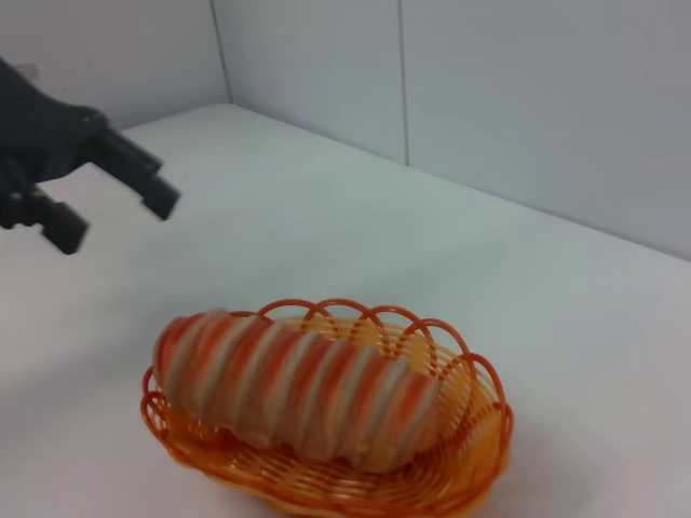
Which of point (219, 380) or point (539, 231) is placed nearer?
point (219, 380)

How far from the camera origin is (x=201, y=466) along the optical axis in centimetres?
29.3

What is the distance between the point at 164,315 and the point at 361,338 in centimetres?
18.2

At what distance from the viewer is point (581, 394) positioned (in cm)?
37.0

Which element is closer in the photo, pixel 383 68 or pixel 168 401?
pixel 168 401

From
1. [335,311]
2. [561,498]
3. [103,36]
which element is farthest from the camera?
[103,36]

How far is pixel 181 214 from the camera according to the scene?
2.124ft

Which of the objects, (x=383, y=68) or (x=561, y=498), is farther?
(x=383, y=68)

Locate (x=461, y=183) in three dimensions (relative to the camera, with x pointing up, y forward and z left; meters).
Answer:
(0.074, 0.634, -0.106)

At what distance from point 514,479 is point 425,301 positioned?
0.16 m

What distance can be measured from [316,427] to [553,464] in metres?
0.12

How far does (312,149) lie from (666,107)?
419mm

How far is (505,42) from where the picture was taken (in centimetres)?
52.3

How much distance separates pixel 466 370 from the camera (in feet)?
1.11

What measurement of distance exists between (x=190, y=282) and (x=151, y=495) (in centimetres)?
21.6

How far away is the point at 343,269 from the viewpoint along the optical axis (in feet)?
1.70

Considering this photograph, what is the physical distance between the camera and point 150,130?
2.979 ft

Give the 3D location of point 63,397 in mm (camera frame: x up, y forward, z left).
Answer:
(-87, 419, 184)

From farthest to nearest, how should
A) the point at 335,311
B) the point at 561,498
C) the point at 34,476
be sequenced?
1. the point at 335,311
2. the point at 34,476
3. the point at 561,498

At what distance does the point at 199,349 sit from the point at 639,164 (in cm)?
33.7

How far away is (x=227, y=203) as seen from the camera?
0.66 meters

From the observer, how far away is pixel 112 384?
42.4 centimetres

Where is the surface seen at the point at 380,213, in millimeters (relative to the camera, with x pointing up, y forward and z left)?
(44, 600, -26)
